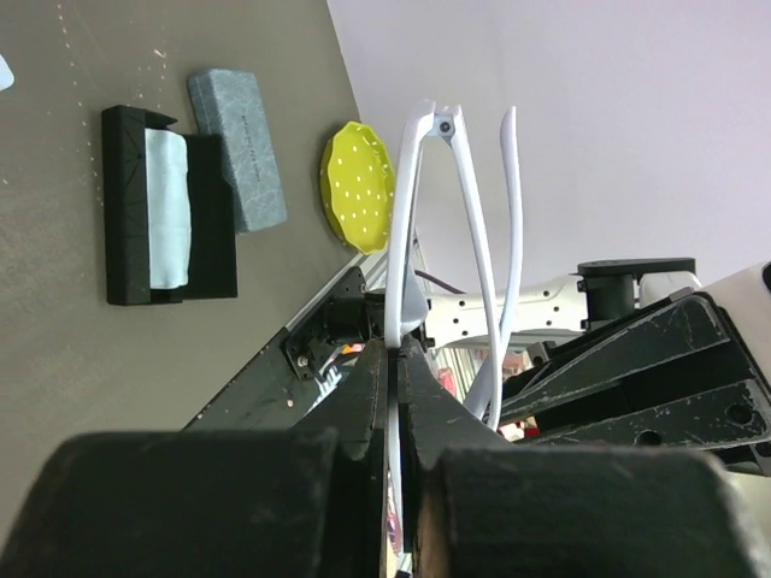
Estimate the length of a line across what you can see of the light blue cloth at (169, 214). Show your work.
Actual span ≈ 14.3 cm
Edge pixels: (166, 131), (172, 288)
Apparent span = sqrt((172 - 166)^2 + (288 - 131)^2) = 157 px
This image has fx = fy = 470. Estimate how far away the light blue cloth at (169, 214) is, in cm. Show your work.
Depth = focal length * actual span / apparent span = 470 * 14.3 / 157 = 42.8 cm
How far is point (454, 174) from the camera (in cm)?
79.8
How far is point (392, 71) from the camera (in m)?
0.73
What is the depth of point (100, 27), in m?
0.38
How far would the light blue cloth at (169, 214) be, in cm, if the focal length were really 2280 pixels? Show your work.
Depth = focal length * actual span / apparent span = 2280 * 14.3 / 157 = 207.7 cm
